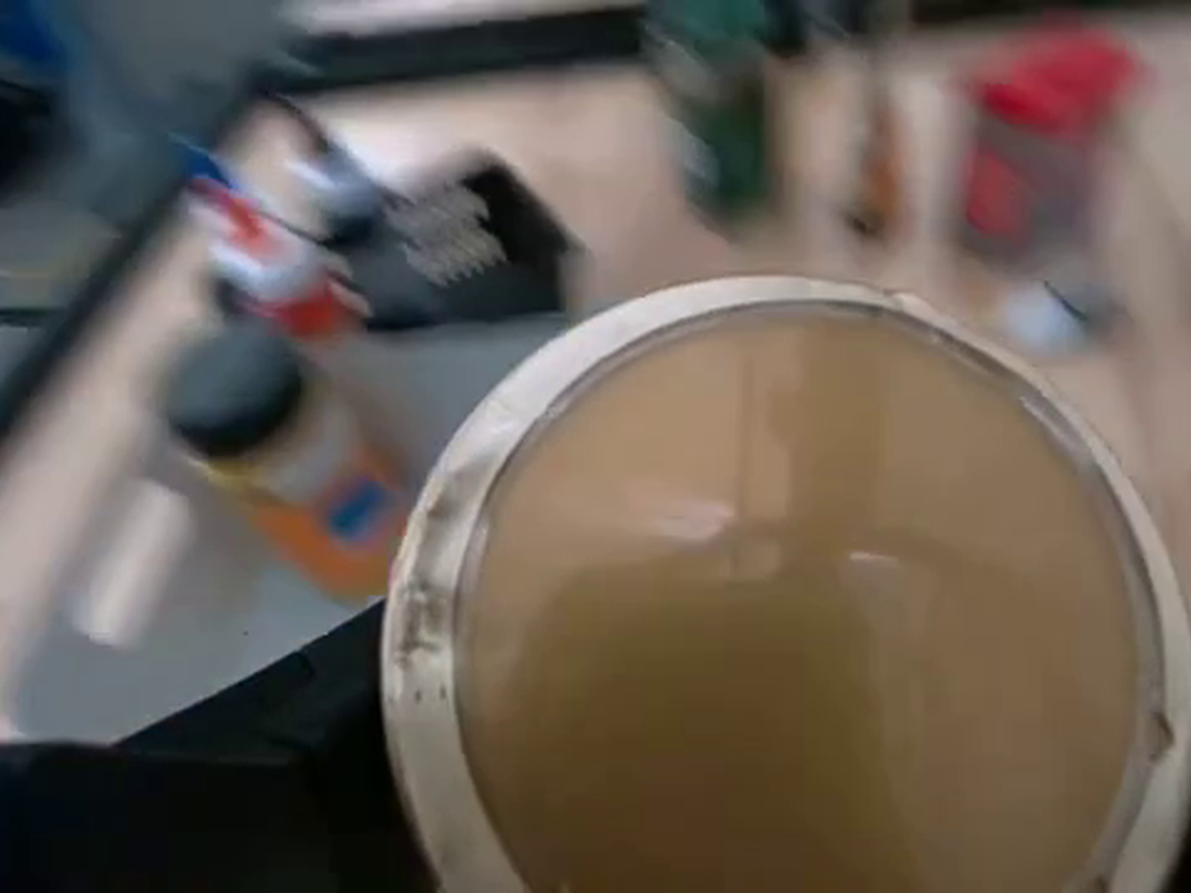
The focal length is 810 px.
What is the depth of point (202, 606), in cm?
32.0
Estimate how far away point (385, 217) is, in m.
0.351
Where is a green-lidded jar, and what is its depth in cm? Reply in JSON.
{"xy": [686, 58], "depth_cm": 35.7}
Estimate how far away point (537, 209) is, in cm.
36.6
